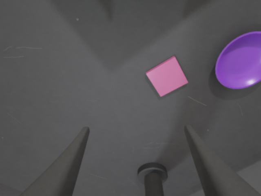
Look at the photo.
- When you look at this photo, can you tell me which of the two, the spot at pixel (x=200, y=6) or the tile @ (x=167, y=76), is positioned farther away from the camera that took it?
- The tile @ (x=167, y=76)
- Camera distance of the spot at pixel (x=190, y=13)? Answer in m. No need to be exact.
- 0.27 m
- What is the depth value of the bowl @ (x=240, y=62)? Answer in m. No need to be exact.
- 0.31 m
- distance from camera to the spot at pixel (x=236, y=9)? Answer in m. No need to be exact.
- 0.27 m
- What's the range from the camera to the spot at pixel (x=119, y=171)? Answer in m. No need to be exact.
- 0.50 m
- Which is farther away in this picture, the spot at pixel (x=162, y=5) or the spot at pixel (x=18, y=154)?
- The spot at pixel (x=18, y=154)
